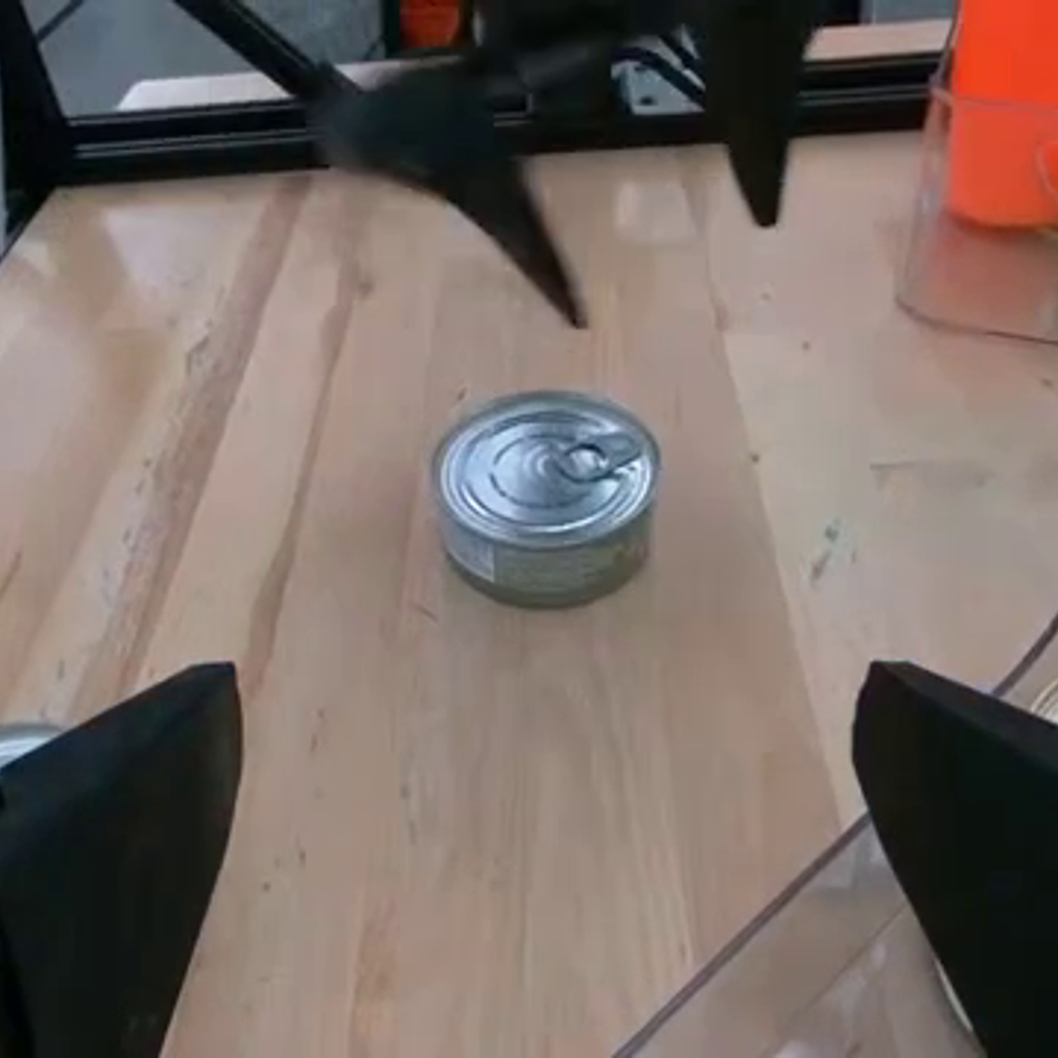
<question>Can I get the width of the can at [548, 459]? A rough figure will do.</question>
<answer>8 centimetres</answer>
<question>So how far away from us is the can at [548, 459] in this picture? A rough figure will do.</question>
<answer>35 centimetres</answer>
